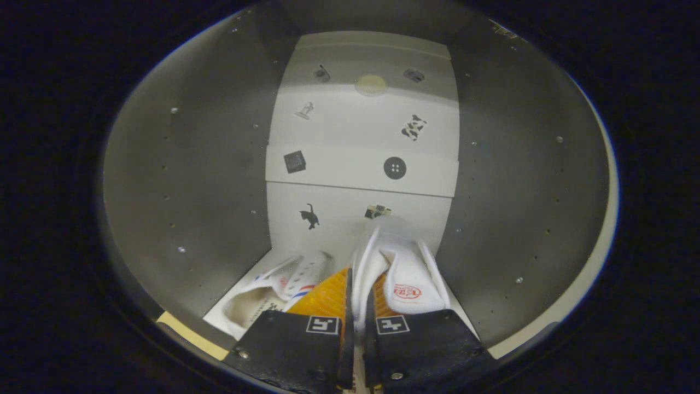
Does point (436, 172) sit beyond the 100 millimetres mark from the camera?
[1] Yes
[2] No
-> [1] Yes
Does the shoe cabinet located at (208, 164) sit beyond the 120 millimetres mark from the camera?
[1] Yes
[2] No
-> [1] Yes
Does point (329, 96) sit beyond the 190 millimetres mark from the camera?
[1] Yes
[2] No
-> [1] Yes
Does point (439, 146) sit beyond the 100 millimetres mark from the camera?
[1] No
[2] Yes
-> [2] Yes
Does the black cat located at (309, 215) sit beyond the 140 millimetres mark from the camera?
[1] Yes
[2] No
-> [1] Yes
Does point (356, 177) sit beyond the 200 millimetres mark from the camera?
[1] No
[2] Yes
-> [2] Yes
